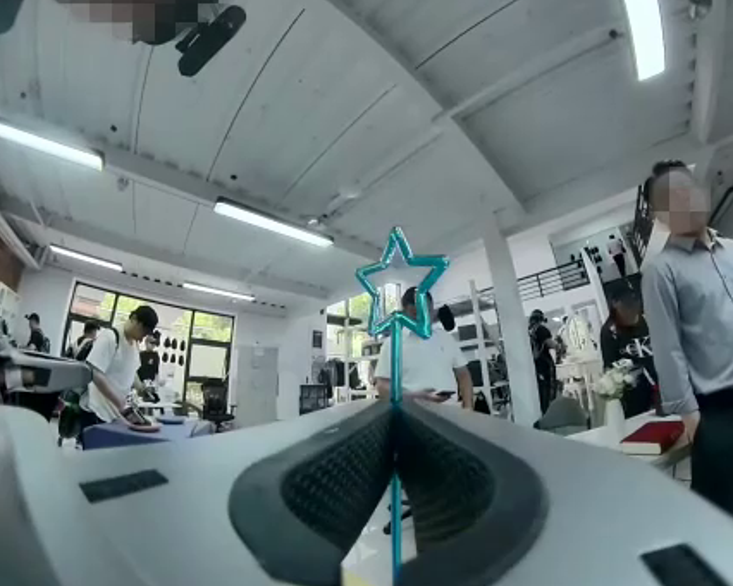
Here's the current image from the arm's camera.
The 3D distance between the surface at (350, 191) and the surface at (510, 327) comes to 2.1 m.
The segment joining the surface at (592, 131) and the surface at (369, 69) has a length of 1.9 m.
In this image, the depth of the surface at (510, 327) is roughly 2.5 m.
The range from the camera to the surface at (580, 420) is 1.8 m.
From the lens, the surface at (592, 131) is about 1.5 m away.
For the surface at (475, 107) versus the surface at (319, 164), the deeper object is the surface at (319, 164).
